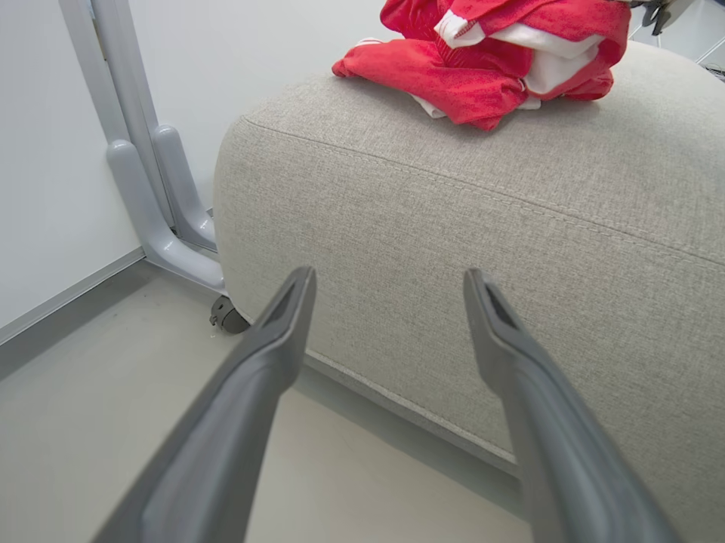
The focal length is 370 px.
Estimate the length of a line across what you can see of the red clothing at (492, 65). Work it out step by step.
True size ≈ 22.1 cm
Edges: (334, 65), (612, 65)
Apparent size = 612 - 334 = 278 px
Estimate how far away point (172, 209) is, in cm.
56.6
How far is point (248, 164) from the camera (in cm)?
31.3
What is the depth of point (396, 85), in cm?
28.1
